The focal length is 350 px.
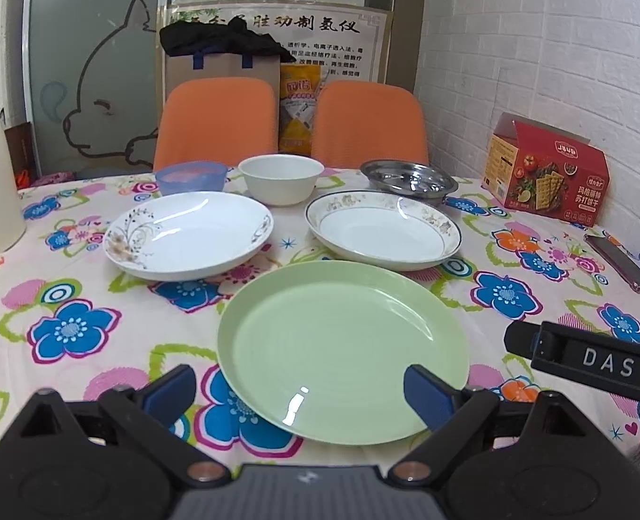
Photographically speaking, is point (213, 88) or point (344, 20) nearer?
point (213, 88)

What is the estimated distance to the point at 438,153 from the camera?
4.153 feet

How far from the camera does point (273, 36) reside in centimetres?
124.1

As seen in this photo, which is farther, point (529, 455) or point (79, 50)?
point (79, 50)

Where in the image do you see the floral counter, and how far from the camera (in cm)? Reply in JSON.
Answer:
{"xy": [63, 299], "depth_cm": 27.4}

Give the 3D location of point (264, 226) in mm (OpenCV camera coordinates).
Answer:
(-60, -36, 375)

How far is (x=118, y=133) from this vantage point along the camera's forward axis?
136.7 cm

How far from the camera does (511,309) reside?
1.040 feet

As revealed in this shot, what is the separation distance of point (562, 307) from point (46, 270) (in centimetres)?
58.4

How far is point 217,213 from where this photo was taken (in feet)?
1.36

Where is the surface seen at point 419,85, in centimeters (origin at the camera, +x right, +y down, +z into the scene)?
(43.5, -76.9, 136.6)

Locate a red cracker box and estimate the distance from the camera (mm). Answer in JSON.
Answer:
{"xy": [545, 171], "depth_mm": 519}

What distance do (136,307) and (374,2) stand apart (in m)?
1.52

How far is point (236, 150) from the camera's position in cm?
96.5

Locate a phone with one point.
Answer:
(620, 262)

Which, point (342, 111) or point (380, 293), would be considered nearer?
point (380, 293)

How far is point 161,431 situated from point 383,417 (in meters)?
0.17

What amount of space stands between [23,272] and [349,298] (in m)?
0.37

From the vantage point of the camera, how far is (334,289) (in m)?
0.32

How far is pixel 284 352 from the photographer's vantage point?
0.828 feet
